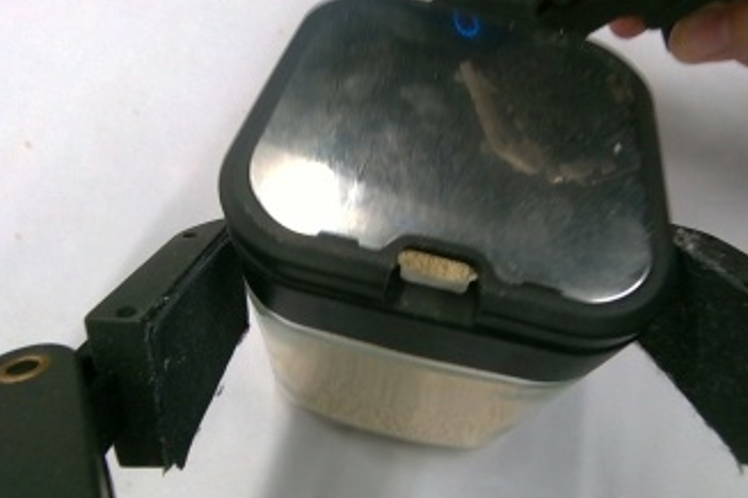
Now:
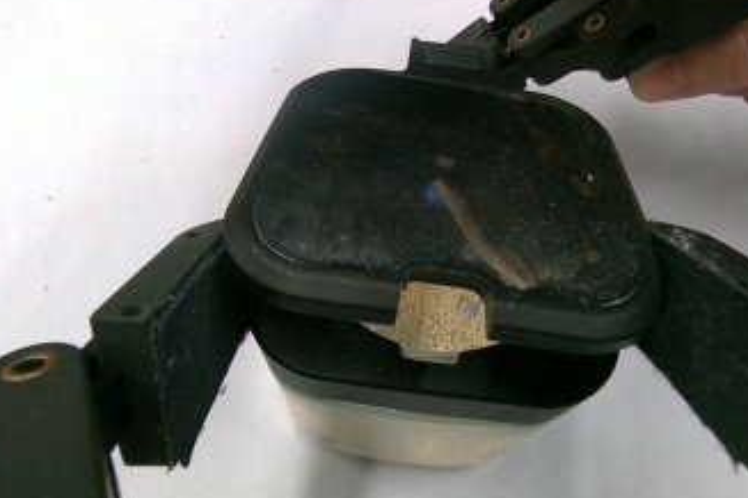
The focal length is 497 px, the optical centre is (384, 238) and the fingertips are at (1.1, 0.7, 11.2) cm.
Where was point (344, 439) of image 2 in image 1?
[327, 396]
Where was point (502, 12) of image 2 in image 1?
out of view
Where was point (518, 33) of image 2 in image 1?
out of view
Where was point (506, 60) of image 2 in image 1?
[543, 3]
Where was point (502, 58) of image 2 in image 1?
out of view
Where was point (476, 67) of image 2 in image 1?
out of view
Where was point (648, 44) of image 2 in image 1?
out of view
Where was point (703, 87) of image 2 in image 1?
out of view
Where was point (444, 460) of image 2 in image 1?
[440, 436]
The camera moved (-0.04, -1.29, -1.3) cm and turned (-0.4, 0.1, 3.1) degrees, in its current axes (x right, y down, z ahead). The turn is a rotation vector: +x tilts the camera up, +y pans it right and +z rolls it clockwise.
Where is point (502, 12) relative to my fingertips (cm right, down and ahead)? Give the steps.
In image 1: out of view, so can't triangulate
Estimated depth ~ 16.0 cm
Right of the camera = (x - centre x) * depth / focal length = (502 - 384) * 16.0 / 497 = 3.8 cm
Down from the camera = (y - centre y) * depth / focal length = (12 - 238) * 16.0 / 497 = -7.3 cm
From the fingertips = (right, down, depth) - fingertips = (3.8, -7.3, 16.0) - (1.1, 0.7, 11.2) = (2.7, -8.0, 4.8) cm
Between the fingers? no
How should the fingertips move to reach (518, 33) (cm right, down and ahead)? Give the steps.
In image 1: out of view, so can't triangulate
Estimated depth ~ 14.9 cm
Right of the camera = (x - centre x) * depth / focal length = (518 - 384) * 14.9 / 497 = 4.0 cm
Down from the camera = (y - centre y) * depth / focal length = (33 - 238) * 14.9 / 497 = -6.1 cm
From the fingertips = (right, down, depth) - fingertips = (4.0, -6.1, 14.9) - (1.1, 0.7, 11.2) = (2.9, -6.8, 3.7) cm
Between the fingers? no
